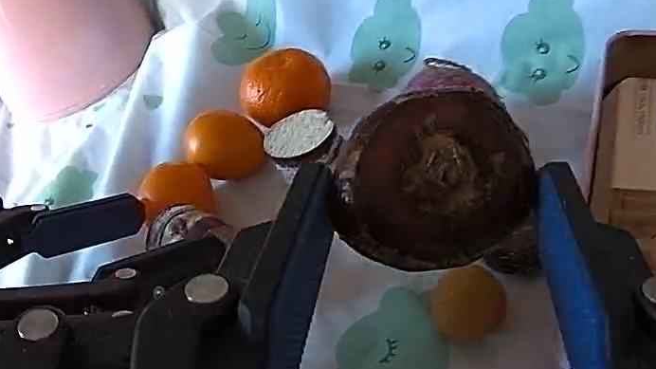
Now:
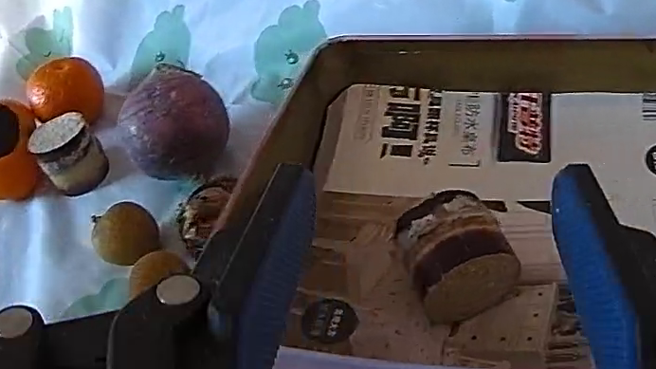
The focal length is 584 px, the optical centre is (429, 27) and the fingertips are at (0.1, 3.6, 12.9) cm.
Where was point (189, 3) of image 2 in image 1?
out of view
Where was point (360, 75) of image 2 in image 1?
[639, 69]
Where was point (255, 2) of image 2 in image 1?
out of view
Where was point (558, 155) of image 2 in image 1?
out of view
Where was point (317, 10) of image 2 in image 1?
out of view
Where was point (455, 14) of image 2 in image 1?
out of view
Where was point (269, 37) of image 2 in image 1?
[519, 25]
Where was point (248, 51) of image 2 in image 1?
[495, 40]
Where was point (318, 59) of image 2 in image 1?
[609, 53]
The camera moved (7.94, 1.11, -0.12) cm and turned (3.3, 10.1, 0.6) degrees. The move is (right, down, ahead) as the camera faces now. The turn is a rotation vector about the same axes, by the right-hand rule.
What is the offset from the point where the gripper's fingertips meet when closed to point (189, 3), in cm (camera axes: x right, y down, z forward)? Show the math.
Match in image 1: out of view, so can't triangulate
Estimated depth: about 33.3 cm
Right of the camera: about -14.6 cm
Down from the camera: about -1.5 cm
From the fingertips = (right, down, depth) - fingertips = (-14.6, -1.5, 33.3) - (0.1, 3.6, 12.9) = (-14.7, -5.1, 20.4) cm
Between the fingers? no
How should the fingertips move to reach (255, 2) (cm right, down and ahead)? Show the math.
Match in image 1: out of view, so can't triangulate
Estimated depth: about 31.9 cm
Right of the camera: about -9.8 cm
Down from the camera: about -1.4 cm
From the fingertips = (right, down, depth) - fingertips = (-9.8, -1.4, 31.9) - (0.1, 3.6, 12.9) = (-9.9, -5.0, 19.0) cm
Between the fingers? no
